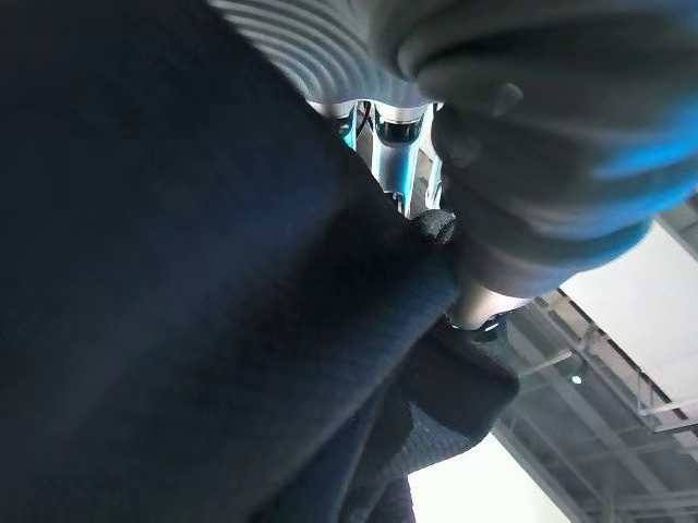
How far into the scene is the spot at x=411, y=335, counting from the camera? Round it. Don't use digits. -> three inches
How far does the spot at x=326, y=333 lie from the point of view of this shot? Round it. Don't use digits. -> two inches
The spot at x=310, y=73 — depth? Round it. Don't use digits. -> five inches
From the camera's point of view, is the spot at x=82, y=75 or the spot at x=337, y=117 farther away? -> the spot at x=337, y=117
The spot at x=142, y=291 from the spot at x=337, y=117, distance? Round it. Don't use digits. -> six inches
